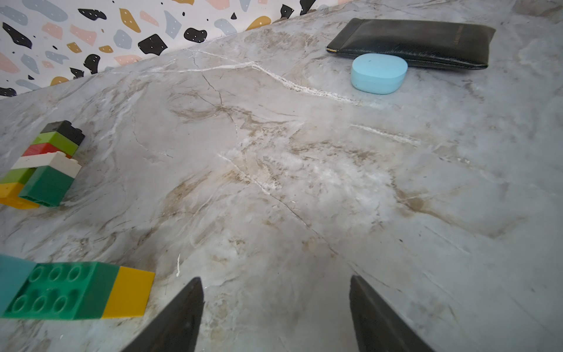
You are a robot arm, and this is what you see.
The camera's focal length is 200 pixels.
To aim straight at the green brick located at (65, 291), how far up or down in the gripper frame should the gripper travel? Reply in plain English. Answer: Nudge it 0.033 meters down.
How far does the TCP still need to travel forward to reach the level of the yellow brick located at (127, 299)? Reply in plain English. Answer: Roughly 0.034 meters.
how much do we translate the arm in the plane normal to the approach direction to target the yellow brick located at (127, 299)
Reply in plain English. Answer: Move 0.118 meters to the left and 0.063 meters down to align with the yellow brick located at (127, 299).
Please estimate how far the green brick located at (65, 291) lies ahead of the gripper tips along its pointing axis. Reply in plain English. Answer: 0.020 meters.
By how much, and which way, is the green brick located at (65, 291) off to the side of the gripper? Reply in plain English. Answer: Best guess: 0.139 meters to the left.
